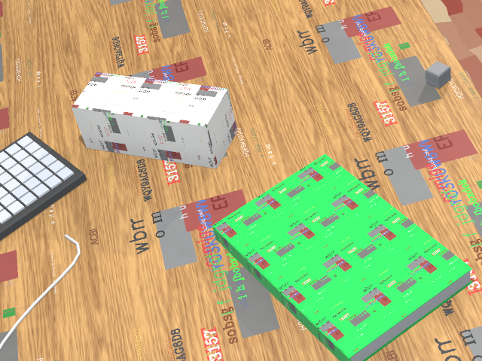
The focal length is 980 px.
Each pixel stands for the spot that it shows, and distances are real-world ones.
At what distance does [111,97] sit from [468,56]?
1.27 m

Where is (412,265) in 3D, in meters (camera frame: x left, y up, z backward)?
(-0.180, -0.090, -1.030)

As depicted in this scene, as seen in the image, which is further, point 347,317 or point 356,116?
point 356,116

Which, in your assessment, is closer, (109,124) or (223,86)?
(109,124)

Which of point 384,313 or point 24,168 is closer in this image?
point 384,313

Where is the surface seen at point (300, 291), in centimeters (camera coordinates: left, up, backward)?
(-6.3, -11.7, -103.1)

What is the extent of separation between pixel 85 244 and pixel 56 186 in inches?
4.00

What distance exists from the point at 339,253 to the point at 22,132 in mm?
510

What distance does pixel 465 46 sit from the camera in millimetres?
2314

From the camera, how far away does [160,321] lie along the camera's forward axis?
1.06 metres

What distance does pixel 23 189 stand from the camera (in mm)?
1226

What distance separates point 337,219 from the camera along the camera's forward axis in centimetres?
109.4

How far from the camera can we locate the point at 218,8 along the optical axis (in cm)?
146.5

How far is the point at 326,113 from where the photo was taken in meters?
1.26

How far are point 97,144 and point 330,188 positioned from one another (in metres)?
0.33

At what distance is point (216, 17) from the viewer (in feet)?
4.76

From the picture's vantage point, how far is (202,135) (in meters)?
1.18
